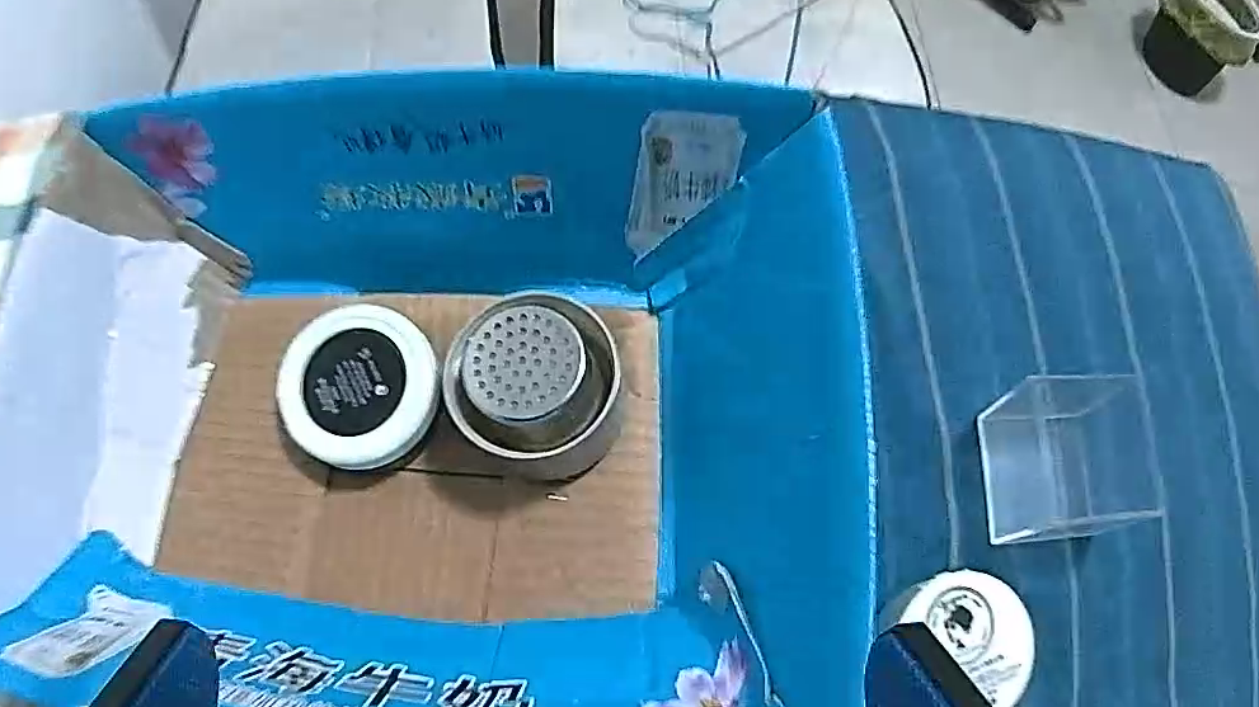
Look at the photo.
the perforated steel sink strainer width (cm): 7
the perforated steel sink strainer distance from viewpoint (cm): 29
